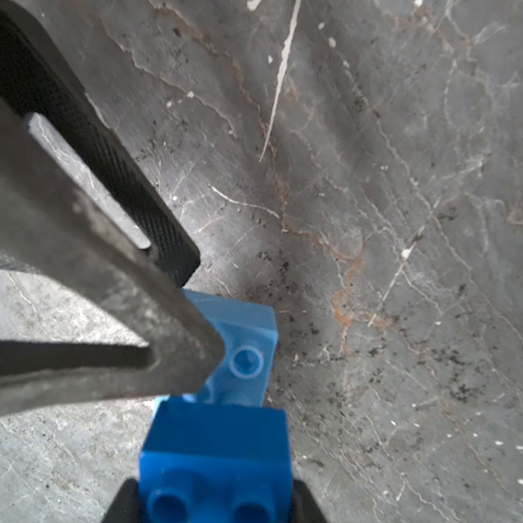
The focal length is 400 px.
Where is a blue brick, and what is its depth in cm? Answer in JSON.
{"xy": [215, 463], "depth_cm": 8.2}
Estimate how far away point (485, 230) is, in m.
0.175
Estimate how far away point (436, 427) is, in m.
0.202
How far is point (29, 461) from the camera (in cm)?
22.3
